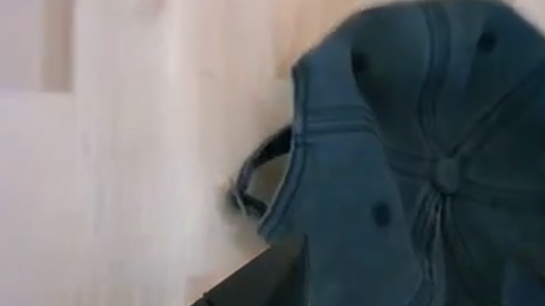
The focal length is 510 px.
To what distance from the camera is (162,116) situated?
0.245 meters

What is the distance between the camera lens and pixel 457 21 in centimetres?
23.7

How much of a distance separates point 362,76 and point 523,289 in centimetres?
14.9

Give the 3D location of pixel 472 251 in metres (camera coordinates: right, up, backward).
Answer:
(0.097, -0.048, -0.237)

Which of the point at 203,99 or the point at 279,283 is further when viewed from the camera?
the point at 203,99

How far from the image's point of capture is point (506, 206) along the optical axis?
0.240 meters

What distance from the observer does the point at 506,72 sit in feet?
0.792

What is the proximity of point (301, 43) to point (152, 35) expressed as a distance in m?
0.072

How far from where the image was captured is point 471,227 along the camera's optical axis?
0.240 m

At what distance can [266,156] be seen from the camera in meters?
0.238

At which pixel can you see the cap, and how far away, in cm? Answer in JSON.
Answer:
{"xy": [472, 165], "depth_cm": 24.6}

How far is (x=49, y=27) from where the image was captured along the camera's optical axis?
24.1 centimetres

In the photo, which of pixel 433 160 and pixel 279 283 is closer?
pixel 279 283

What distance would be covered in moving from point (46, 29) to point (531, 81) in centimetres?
22.4

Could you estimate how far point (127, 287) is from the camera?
226 millimetres

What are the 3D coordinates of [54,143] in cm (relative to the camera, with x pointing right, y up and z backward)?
(-8.8, 0.4, -23.1)

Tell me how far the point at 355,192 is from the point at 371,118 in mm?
32
